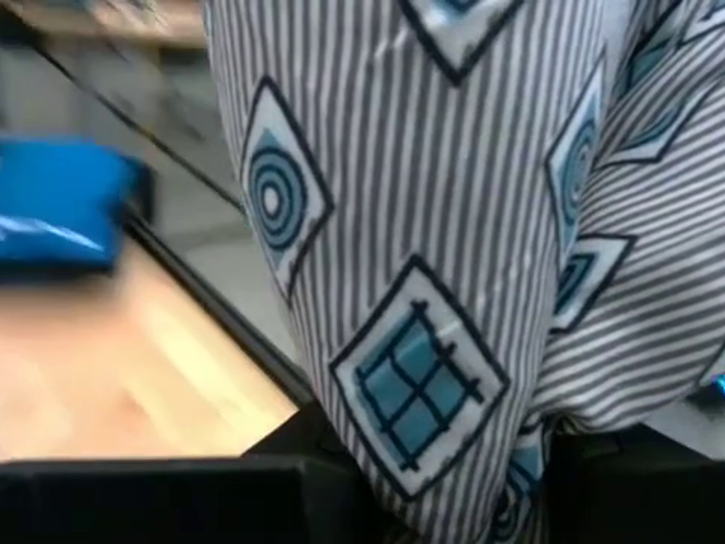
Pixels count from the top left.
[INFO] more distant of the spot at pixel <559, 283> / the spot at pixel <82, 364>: the spot at pixel <82, 364>
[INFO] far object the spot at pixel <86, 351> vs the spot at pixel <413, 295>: the spot at pixel <86, 351>
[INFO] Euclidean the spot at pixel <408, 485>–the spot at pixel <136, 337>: 525 millimeters
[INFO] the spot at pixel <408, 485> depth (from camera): 67 millimeters
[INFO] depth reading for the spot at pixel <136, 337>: 530 millimeters
